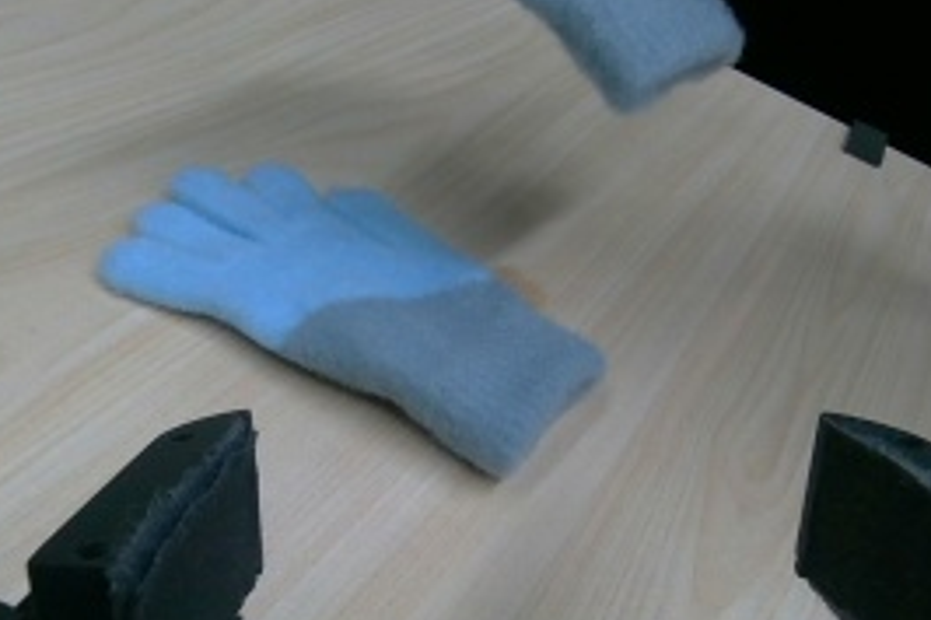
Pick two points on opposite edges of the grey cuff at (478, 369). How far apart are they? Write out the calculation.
Physical size ≈ 5.9 cm
Edges: (362, 302), (559, 416)
Apparent size = √((559 - 362)² + (416 - 302)²) = 228 px
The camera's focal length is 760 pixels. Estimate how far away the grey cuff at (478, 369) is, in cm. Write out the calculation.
Distance = focal length · physical size / apparent size = 760 · 5.9 / 228 = 19.7 cm
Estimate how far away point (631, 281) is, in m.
0.263
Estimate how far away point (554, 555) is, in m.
0.179
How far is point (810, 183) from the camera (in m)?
0.354
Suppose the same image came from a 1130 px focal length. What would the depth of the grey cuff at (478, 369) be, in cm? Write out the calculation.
Distance = focal length · physical size / apparent size = 1130 · 5.9 / 228 = 29.2 cm
